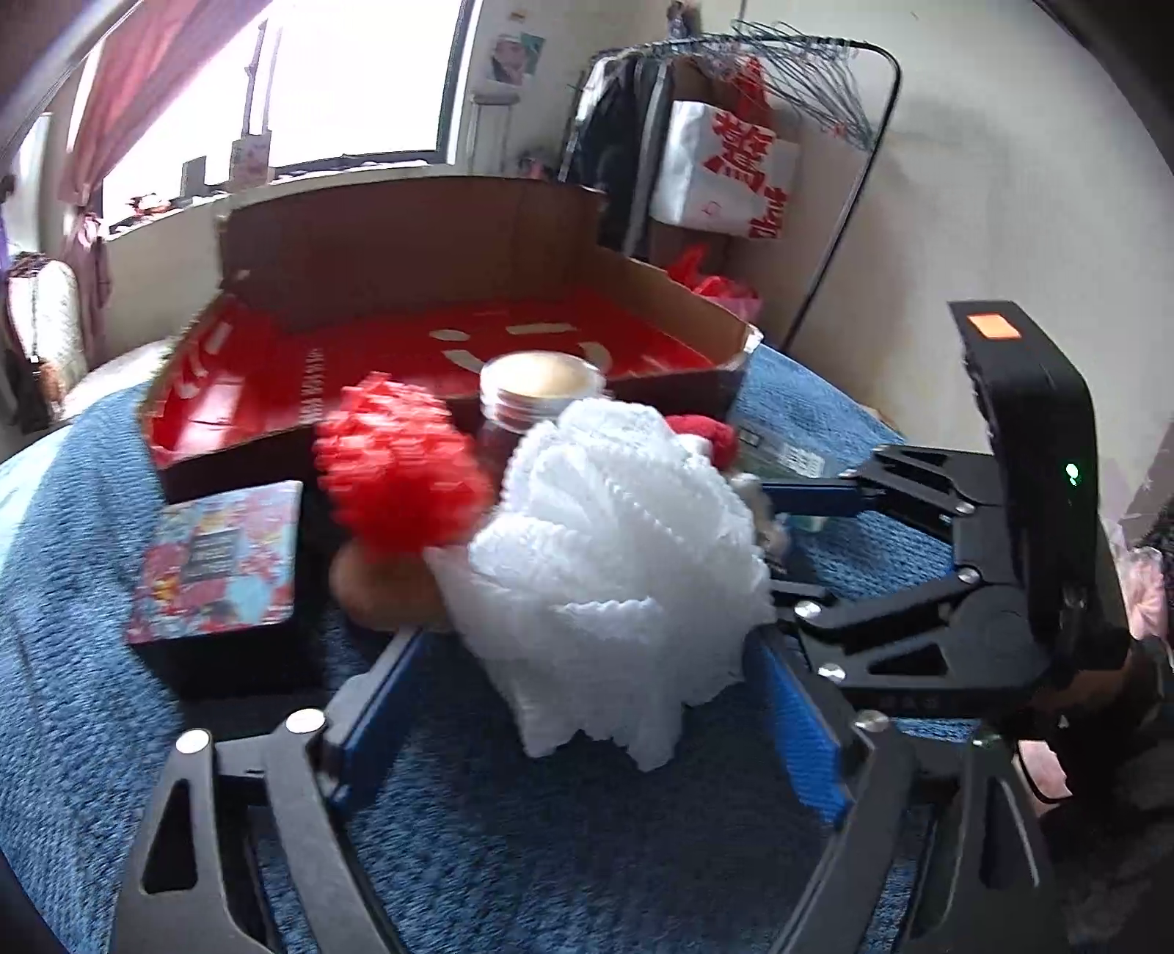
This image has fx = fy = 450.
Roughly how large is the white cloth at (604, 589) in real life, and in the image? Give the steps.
Actual span ≈ 8.1 cm
Edges: (507, 701), (712, 466)
Span in pixels = √((712 - 507)² + (701 - 466)²) = 312 px
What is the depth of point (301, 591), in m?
0.13
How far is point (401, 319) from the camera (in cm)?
37.7
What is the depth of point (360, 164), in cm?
116.1
